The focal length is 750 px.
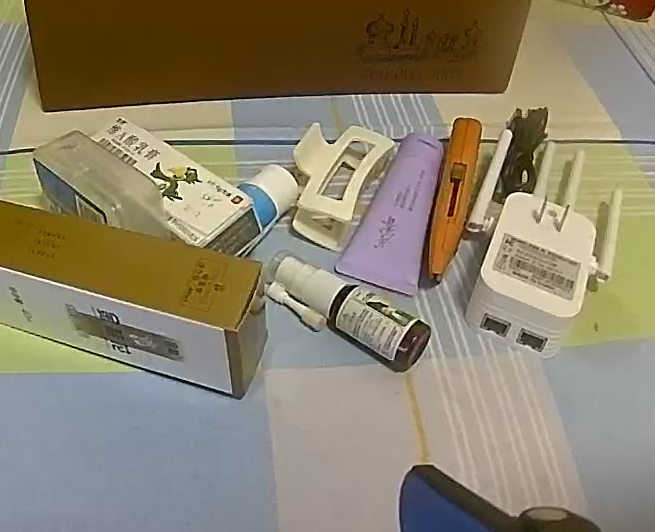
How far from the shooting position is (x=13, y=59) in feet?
1.66

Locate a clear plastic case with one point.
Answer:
[91,178]

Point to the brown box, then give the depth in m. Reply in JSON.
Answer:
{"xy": [266, 28], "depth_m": 0.459}

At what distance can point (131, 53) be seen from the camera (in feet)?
1.47

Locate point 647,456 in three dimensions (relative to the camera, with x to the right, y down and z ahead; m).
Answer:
(0.167, 0.094, 0.349)

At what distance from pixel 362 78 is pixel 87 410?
30.1 cm

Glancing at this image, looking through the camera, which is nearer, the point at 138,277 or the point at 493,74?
the point at 138,277

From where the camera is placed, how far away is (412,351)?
13.90 inches

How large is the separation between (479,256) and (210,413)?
0.605ft

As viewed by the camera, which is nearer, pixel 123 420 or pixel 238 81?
pixel 123 420

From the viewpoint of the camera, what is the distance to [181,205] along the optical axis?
366 millimetres

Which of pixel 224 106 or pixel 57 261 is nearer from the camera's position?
pixel 57 261

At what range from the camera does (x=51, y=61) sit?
0.44m

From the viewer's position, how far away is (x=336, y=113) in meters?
0.50

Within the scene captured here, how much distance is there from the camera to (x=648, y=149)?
52.7 centimetres

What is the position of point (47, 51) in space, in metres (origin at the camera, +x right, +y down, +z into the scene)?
(-0.172, -0.137, 0.431)

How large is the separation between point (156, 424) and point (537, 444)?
0.18 meters

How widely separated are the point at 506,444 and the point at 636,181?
252mm

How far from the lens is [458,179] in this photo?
0.42 metres
